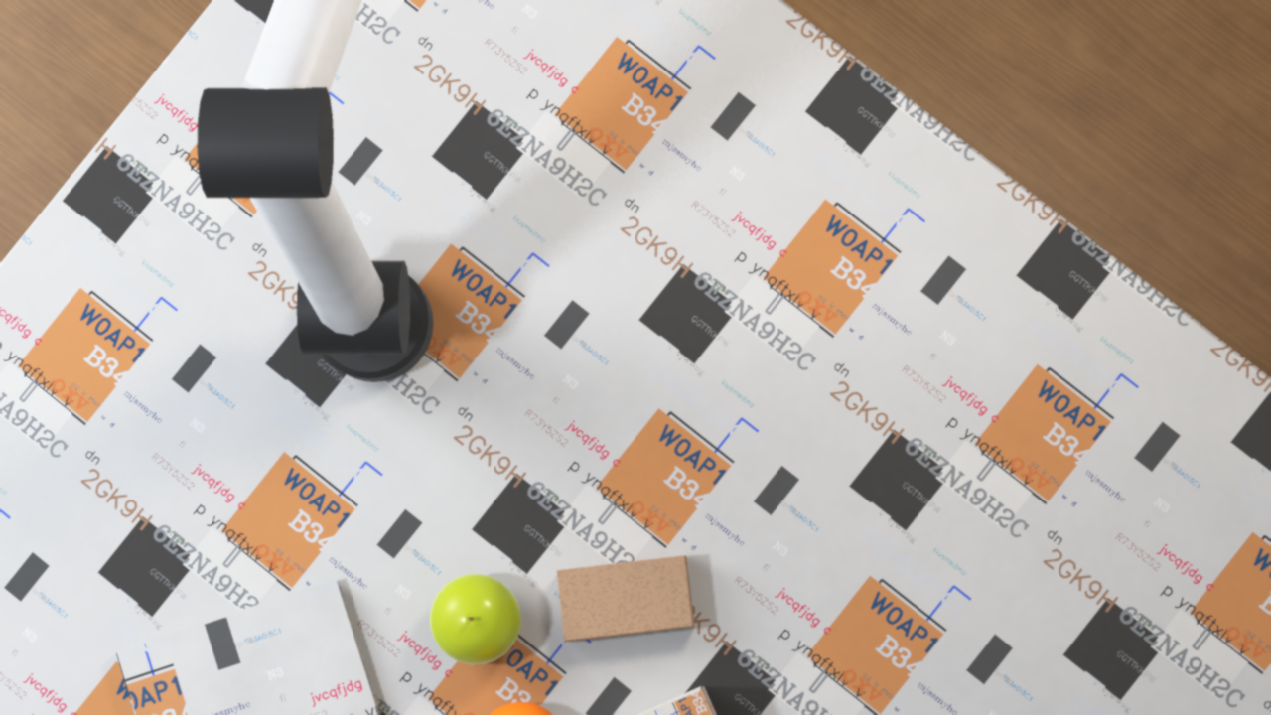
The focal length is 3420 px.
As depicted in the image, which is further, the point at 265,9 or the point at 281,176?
the point at 265,9

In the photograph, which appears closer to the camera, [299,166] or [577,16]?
[299,166]

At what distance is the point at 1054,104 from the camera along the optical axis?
2955mm

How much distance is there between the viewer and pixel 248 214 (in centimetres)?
234.4

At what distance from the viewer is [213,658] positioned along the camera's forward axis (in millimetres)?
2303

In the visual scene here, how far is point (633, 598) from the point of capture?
2.279 m

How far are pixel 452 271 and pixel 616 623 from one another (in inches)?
10.47

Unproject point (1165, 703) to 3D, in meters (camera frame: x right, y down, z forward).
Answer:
(0.352, 0.230, 2.278)

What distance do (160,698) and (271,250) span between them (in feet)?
1.026

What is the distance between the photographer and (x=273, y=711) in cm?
229.8

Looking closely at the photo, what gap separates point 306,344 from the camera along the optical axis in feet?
7.249

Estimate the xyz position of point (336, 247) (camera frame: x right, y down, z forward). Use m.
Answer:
(-0.177, -0.065, 2.029)

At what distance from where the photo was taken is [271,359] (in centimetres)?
233.4

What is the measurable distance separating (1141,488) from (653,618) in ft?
1.108

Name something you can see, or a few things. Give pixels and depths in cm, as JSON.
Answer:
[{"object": "box", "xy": [626, 598], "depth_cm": 228.0}]

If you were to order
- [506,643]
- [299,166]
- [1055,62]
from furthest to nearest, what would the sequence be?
[1055,62], [506,643], [299,166]

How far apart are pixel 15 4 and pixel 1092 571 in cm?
120.9

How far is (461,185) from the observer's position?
2.337 meters
